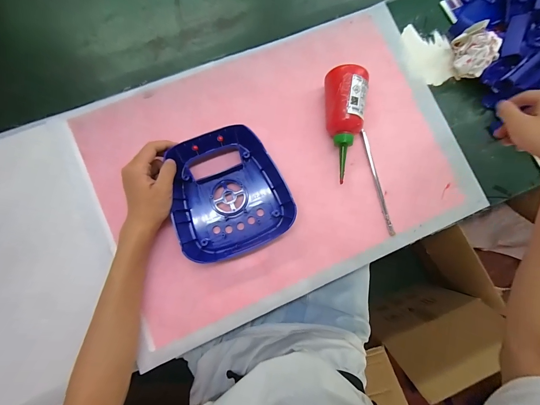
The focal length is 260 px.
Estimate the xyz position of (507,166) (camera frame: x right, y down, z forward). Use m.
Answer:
(0.396, -0.061, 0.435)

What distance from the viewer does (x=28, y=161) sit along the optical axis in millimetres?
375

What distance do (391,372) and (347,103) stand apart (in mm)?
836

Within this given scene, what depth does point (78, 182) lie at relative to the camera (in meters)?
0.39

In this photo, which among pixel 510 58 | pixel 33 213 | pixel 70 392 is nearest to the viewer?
pixel 70 392

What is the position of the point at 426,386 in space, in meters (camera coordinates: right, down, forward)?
(0.428, 0.503, 0.712)

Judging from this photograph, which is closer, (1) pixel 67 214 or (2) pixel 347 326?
(1) pixel 67 214

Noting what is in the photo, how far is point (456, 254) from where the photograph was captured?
89.7 centimetres

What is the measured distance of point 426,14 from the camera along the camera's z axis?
1.563ft

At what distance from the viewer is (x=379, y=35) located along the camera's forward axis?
46.0 centimetres

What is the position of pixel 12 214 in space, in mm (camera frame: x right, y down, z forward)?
(-369, 17, 372)

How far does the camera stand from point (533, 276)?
12.54 inches

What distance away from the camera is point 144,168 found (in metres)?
0.34

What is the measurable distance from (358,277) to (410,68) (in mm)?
414

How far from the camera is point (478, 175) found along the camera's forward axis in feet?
1.47

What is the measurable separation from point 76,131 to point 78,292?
0.27 meters

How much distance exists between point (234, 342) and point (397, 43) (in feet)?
2.05

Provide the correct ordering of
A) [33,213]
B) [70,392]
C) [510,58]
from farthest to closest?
1. [510,58]
2. [33,213]
3. [70,392]

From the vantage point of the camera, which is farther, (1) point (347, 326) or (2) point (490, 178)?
(1) point (347, 326)

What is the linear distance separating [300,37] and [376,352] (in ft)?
2.95

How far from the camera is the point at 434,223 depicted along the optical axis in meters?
0.42

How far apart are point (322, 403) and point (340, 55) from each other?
0.56 metres
